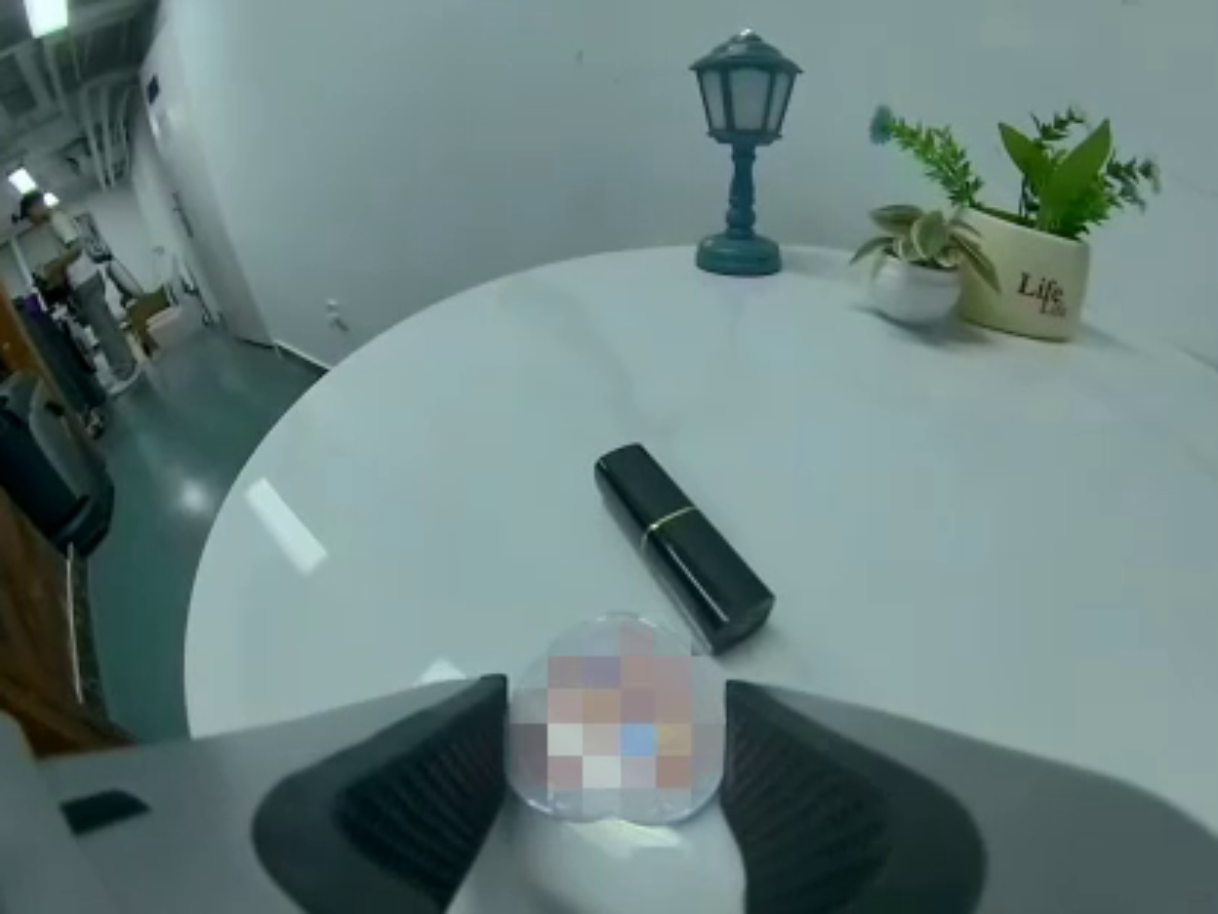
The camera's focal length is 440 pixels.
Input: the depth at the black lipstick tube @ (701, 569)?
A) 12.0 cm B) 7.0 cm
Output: A
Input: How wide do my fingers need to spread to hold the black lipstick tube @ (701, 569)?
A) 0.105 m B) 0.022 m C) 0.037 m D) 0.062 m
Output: B
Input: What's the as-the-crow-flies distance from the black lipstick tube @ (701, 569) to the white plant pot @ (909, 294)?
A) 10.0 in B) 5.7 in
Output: A
